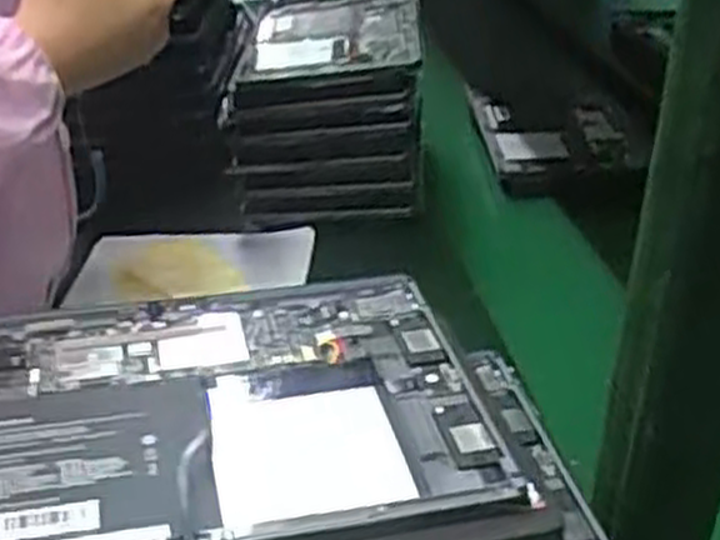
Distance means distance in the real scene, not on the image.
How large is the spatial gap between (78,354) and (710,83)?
28.7 centimetres

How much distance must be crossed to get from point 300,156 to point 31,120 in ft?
1.468

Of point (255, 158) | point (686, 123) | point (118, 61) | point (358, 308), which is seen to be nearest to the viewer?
point (686, 123)

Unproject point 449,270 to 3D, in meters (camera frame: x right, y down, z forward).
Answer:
(0.093, 0.001, 1.041)

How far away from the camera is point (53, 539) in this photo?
0.348 metres

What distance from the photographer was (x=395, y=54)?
38.50 inches

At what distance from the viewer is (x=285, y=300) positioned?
486 mm

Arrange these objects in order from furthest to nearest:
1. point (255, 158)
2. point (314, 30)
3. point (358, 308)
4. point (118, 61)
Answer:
point (314, 30) → point (255, 158) → point (118, 61) → point (358, 308)

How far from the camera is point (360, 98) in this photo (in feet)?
3.112

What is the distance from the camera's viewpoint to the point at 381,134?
965 mm

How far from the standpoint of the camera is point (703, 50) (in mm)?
356

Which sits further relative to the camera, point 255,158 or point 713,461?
point 255,158

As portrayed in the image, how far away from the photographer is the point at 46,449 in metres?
0.391

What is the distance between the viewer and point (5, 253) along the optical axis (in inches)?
32.72

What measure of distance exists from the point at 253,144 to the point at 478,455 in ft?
2.078

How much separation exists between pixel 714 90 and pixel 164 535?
0.818 feet

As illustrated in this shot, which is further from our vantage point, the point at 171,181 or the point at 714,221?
the point at 171,181

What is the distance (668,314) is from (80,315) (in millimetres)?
263

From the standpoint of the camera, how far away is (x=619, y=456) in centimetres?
44.3

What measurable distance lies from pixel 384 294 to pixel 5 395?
0.602 ft

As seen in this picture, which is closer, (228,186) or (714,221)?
(714,221)

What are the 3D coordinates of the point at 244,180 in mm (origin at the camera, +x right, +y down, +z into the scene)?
(-113, -86, 989)

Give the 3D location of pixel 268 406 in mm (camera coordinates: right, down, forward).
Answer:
(-39, 58, 418)
